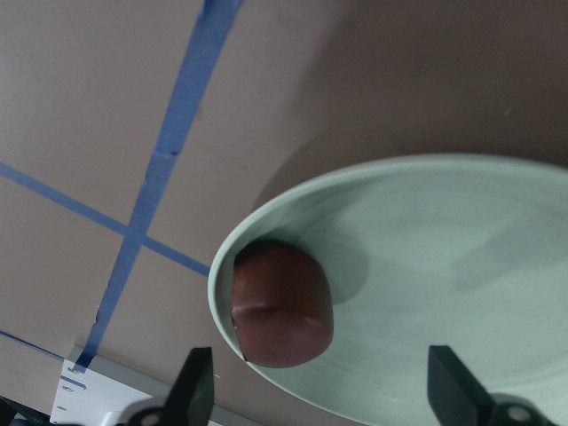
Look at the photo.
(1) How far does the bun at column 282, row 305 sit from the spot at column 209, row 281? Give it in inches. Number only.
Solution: 1.5
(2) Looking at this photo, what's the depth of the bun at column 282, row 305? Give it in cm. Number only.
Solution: 15.4
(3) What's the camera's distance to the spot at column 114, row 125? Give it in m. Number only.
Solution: 0.162
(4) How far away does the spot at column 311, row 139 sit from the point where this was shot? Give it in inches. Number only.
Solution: 5.7
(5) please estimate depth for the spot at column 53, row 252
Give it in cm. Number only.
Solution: 24.1
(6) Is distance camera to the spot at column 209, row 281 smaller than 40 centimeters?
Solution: yes
